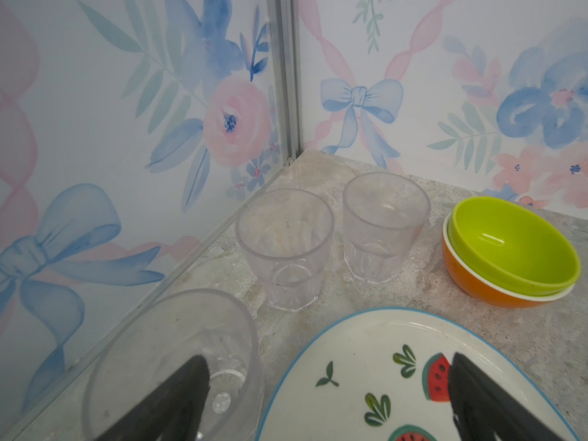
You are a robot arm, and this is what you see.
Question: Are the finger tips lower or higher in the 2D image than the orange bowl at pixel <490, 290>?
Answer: lower

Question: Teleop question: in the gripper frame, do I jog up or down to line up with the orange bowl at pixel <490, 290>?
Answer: down

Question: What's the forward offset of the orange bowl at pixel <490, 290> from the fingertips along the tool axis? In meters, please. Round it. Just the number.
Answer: 0.11

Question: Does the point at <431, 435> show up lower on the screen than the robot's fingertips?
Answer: yes

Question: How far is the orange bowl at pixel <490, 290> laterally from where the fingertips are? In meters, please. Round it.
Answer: right by 0.14

